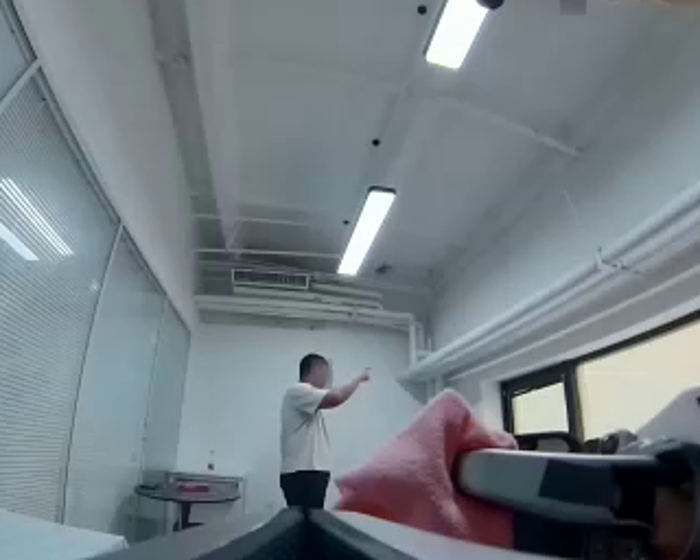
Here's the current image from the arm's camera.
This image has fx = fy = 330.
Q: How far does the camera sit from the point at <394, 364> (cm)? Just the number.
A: 446
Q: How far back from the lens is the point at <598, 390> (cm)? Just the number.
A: 248
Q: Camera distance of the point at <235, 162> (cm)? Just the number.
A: 296
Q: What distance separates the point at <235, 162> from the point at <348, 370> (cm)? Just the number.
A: 284
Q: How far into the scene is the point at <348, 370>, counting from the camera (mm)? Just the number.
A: 4231
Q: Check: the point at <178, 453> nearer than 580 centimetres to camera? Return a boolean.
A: True
